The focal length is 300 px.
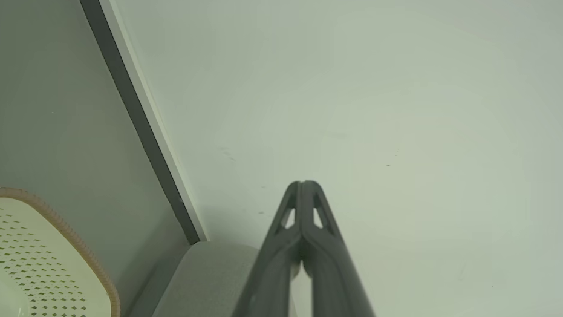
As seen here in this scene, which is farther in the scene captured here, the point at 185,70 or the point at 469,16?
the point at 185,70

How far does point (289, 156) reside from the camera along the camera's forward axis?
699 millimetres

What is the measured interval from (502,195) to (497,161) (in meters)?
0.090

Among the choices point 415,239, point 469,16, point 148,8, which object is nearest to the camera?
point 469,16

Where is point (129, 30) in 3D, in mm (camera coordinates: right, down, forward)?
(-291, -246, 589)

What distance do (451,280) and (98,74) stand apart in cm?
100.9

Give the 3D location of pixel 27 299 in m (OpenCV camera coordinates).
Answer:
(-0.371, 0.205, 0.415)

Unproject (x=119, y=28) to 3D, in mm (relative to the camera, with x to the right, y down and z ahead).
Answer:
(-311, -250, 588)

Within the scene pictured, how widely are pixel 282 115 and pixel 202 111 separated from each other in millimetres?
175

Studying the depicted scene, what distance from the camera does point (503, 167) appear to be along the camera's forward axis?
579mm

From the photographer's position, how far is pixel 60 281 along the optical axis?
0.400 meters

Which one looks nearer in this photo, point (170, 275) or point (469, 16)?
point (469, 16)

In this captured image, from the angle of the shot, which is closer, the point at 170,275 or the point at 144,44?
the point at 144,44

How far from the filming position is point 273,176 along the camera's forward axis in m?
0.729

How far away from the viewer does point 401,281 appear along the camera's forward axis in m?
0.774

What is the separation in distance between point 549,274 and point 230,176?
2.932ft

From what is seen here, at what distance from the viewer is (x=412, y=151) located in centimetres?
60.4

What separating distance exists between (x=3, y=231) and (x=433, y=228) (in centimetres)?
78.6

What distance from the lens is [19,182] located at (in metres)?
0.468

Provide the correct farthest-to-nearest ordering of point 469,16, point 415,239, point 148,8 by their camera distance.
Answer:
point 415,239 → point 148,8 → point 469,16

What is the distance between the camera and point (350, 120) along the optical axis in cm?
63.9

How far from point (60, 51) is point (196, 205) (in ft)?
1.445

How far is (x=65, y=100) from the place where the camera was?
56.9 centimetres
